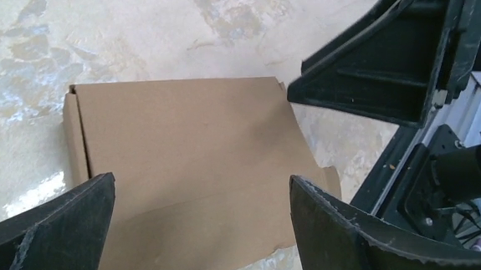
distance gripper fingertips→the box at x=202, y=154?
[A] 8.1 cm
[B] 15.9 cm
A
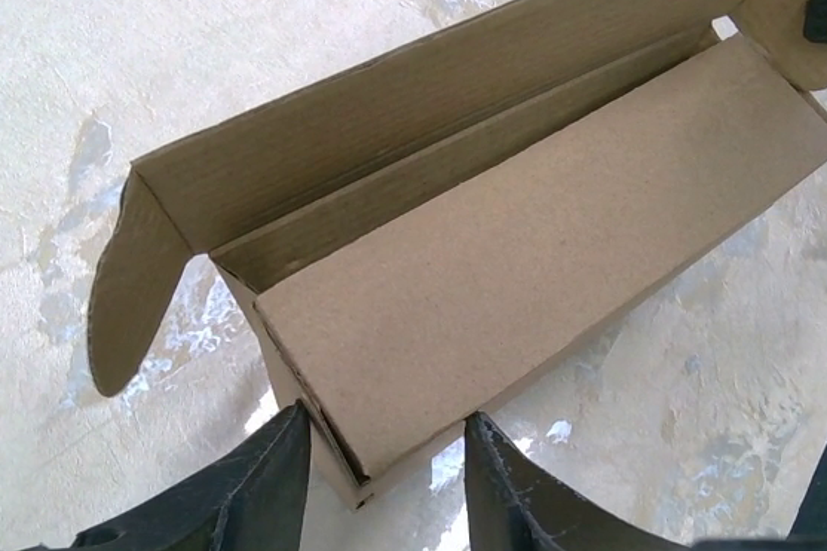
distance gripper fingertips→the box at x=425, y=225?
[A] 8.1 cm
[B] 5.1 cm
B
